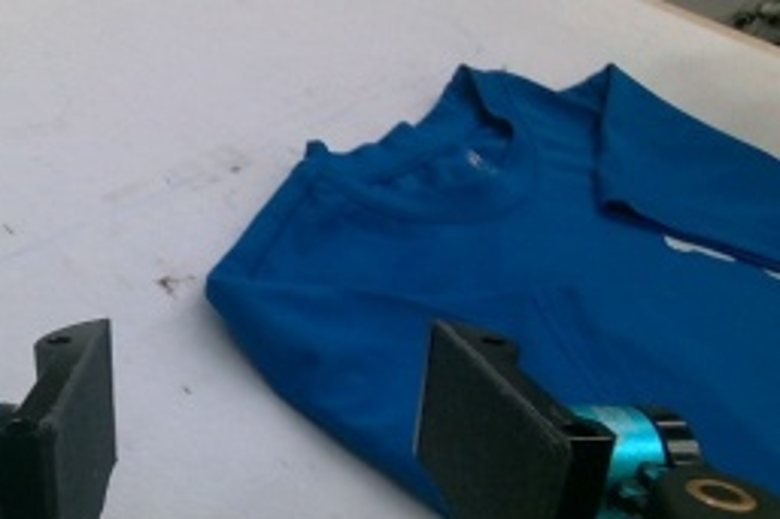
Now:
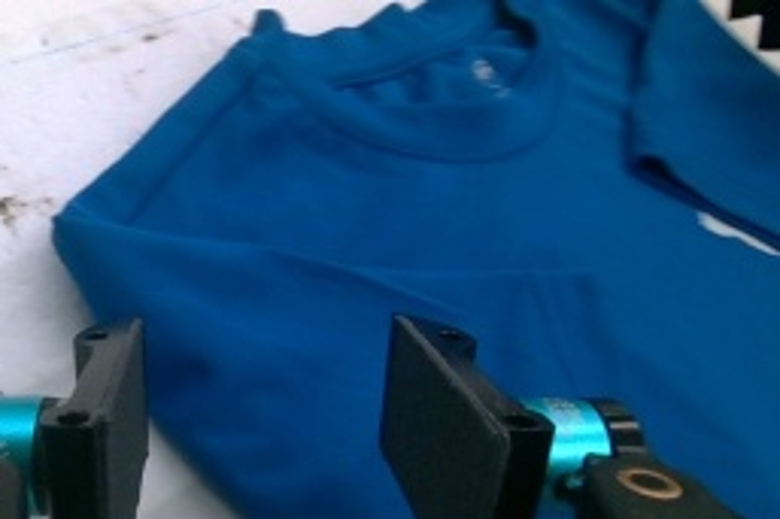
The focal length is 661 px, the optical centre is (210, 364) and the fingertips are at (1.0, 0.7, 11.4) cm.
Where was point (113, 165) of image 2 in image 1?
[230, 249]
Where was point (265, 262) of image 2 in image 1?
[343, 295]
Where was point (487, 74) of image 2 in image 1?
[477, 161]
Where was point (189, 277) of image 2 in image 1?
[294, 310]
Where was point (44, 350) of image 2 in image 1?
[208, 364]
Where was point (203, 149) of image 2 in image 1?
[286, 234]
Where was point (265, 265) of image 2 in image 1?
[344, 297]
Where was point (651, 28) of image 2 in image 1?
[603, 110]
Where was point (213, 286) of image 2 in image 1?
[310, 315]
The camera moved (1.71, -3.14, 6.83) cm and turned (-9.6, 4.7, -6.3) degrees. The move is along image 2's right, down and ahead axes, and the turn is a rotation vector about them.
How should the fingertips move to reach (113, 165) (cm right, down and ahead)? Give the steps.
Same point in image 1: (230, 249)
Lens distortion: small
With the camera's turn undone = (230, 249) rotated by (9.6, -4.7, 6.3) degrees = (195, 131)
Parallax in x = 195 - 113 = 82 px
Pixels from centre = 195 - 210 = -15 px
Depth = (focal length × move right - pixels from centre × move ahead) / parallax = (661 × 1.71 - (-15) × 6.83) / 82 = (1130.31 - (-102.45)) / 82 = 1232.76 / 82 = 15.0 cm
Right of the camera = (x - centre x) × depth / focal length = (113 - 210) × 15.0 / 661 = -2.2 cm
Down from the camera = (y - centre y) × depth / focal length = (165 - 364) × 15.0 / 661 = -4.5 cm
Offset = (right, down, depth) - fingertips = (-2.2, -4.5, 15.0) - (1.0, 0.7, 11.4) = (-3.2, -5.2, 3.6) cm
Would the fingertips close on that exact spot? no
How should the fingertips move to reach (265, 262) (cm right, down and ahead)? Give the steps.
Same point in image 1: (343, 295)
Lens distortion: small
With the camera's turn undone = (343, 295) rotated by (9.6, -4.7, 6.3) degrees = (304, 194)
Parallax in y = 194 - 262 = -68 px
Pixels from centre = 194 - 364 = -170 px
Depth = (focal length × move down - pixels from centre × move ahead) / parallax = (661 × (-3.14) - (-170) × 6.83) / (-68) = (-2075.54 - (-1161.1)) / (-68) = -914.44 / (-68) = 13.4 cm
Right of the camera = (x - centre x) × depth / focal length = (265 - 210) × 13.4 / 661 = 1.1 cm
Down from the camera = (y - centre y) × depth / focal length = (262 - 364) × 13.4 / 661 = -2.1 cm
Offset = (right, down, depth) - fingertips = (1.1, -2.1, 13.4) - (1.0, 0.7, 11.4) = (0.1, -2.8, 2.0) cm
Would the fingertips close on that exact spot? no
